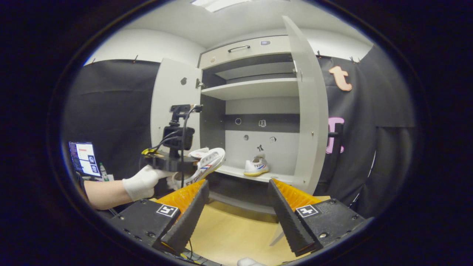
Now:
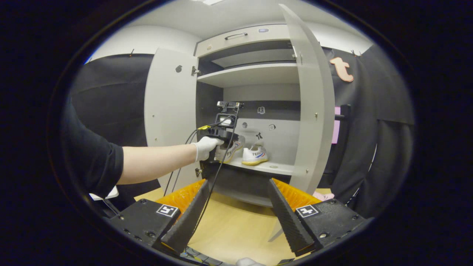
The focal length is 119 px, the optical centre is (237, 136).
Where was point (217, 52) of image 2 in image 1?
[220, 65]
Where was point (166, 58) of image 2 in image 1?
[171, 69]
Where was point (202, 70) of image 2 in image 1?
[206, 83]
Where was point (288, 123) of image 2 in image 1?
[287, 135]
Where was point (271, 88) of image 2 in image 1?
[272, 101]
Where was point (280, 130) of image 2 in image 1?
[280, 143]
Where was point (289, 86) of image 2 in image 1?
[289, 99]
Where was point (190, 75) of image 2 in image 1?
[194, 87]
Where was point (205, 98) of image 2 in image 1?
[208, 111]
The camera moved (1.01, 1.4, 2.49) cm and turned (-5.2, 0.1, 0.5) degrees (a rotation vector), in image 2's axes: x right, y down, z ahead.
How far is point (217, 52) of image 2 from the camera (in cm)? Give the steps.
In image 1: (220, 65)
Lens distortion: too large to triangulate
Depth ≈ 43.7 cm
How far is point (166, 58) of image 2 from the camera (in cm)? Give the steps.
In image 1: (171, 69)
Lens distortion: too large to triangulate
Depth ≈ 32.2 cm
